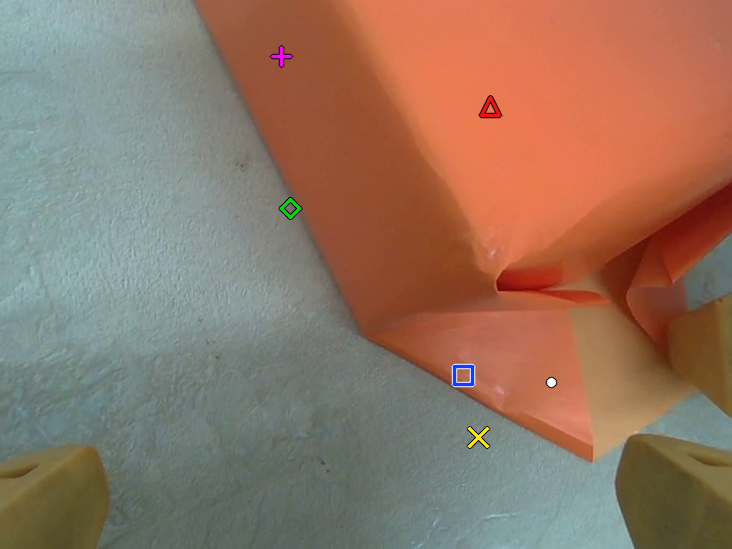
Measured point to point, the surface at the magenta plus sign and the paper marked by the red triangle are two inches apart.
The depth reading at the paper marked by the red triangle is four inches.
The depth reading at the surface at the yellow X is six inches.
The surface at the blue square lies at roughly six inches from the camera.
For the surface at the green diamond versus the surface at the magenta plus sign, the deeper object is the surface at the green diamond.
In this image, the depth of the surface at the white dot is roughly six inches.
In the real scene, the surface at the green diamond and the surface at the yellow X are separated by three inches, point to point.
